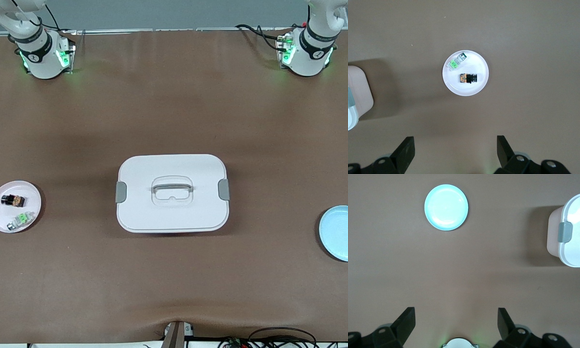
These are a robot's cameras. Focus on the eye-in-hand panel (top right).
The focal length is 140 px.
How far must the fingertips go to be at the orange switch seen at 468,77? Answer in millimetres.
Around 401 mm
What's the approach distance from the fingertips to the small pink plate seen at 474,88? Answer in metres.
Around 0.423 m
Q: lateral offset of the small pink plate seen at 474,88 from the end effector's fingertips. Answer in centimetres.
5.7 cm right
